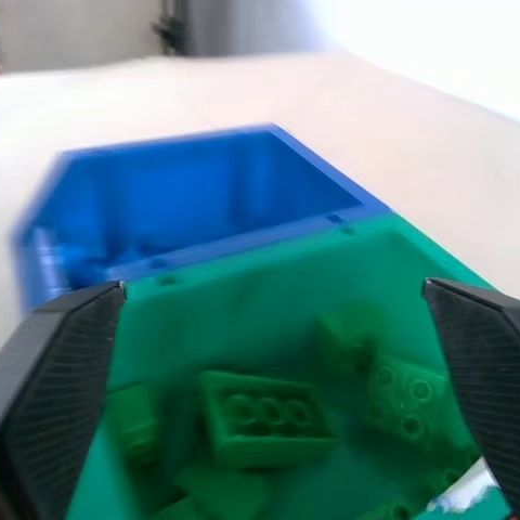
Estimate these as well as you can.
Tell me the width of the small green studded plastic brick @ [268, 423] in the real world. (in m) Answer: Just about 0.03 metres.
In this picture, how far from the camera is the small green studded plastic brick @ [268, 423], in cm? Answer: 17 centimetres.
